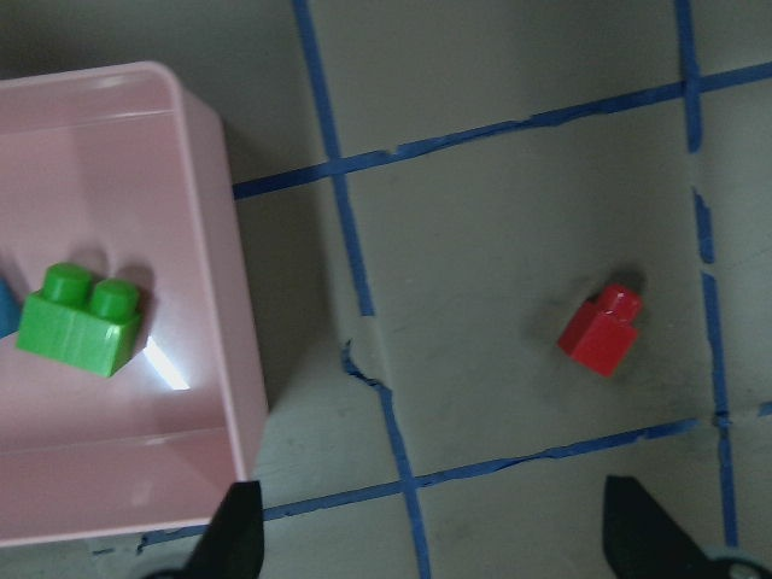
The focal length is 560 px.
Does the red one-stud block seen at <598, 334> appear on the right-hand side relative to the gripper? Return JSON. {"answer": true}
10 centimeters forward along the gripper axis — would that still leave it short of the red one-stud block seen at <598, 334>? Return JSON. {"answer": true}
